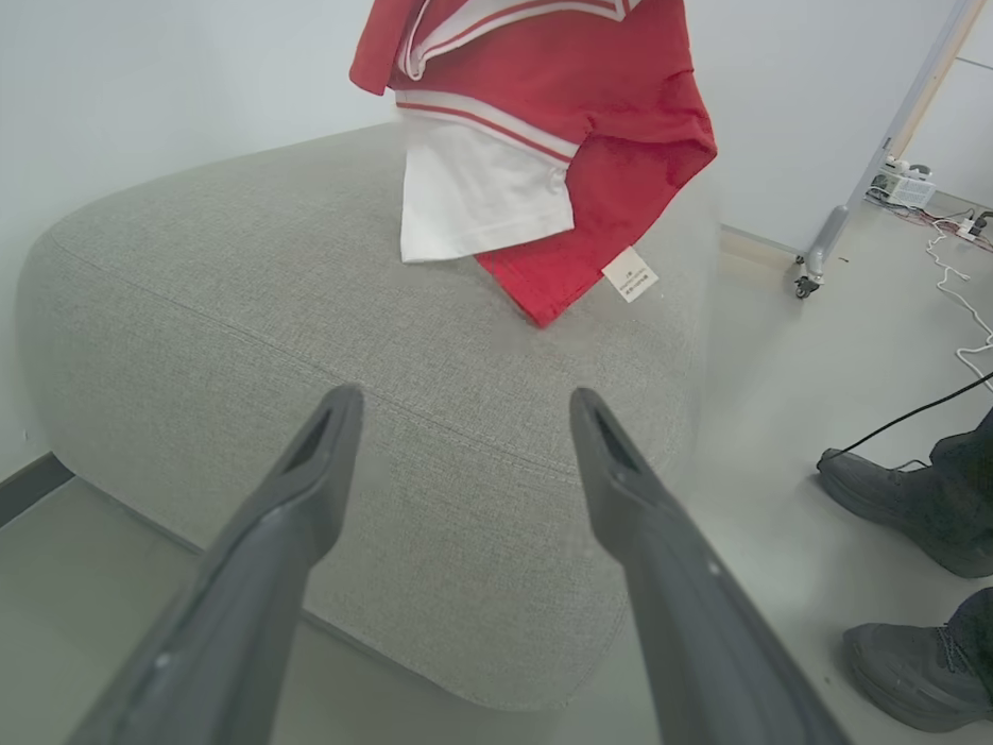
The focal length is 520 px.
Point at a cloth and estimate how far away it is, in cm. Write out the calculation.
Location: (535, 68)
Opposite edges: (408, 153), (715, 153)
Span in pixels = 715 - 408 = 307 px
Actual span ≈ 20.4 cm
Distance from the camera = focal length · actual span / span in pixels = 520 · 20.4 / 307 = 34.6 cm
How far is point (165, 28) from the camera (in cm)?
48.3
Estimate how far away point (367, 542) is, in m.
0.345
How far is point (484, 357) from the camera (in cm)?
34.3
